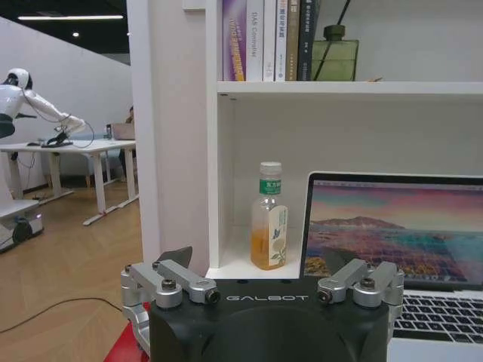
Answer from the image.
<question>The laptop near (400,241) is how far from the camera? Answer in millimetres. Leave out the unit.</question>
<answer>455</answer>
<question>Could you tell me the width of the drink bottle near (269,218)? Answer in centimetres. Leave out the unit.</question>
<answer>6.9</answer>
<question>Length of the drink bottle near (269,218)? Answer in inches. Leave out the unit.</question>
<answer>8.1</answer>
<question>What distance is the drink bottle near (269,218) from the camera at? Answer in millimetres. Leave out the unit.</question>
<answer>542</answer>
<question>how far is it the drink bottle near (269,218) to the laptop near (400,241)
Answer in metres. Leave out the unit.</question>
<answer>0.214</answer>
